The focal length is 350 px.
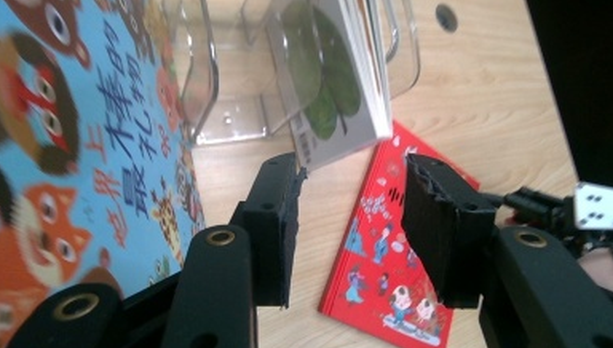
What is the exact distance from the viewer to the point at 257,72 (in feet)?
1.227

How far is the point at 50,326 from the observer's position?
5.4 cm

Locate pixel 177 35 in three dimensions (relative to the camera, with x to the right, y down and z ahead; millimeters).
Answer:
(-124, -133, 339)

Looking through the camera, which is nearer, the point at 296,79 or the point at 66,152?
the point at 66,152

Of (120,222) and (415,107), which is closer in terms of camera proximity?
(120,222)

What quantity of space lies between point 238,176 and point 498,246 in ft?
0.961

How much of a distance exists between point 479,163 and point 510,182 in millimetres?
74

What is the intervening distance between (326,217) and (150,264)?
0.761 ft

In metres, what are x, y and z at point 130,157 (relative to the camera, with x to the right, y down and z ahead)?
(-0.086, -0.008, 0.171)

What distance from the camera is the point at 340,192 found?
392 millimetres

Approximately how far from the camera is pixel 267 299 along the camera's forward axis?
3.32 inches

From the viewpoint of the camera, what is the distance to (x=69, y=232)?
0.108m

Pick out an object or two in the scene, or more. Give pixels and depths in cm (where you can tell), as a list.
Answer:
- blue picture book (67, 146): 11.8 cm
- red picture book (382, 265): 38.3 cm
- clear rack (217, 82)
- green cover (326, 88)

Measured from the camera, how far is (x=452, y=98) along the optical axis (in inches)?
20.16

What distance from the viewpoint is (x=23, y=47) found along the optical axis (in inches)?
4.20

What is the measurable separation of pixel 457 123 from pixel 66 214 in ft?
1.654

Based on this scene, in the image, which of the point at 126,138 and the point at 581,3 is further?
the point at 581,3

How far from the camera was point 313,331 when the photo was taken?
0.346m
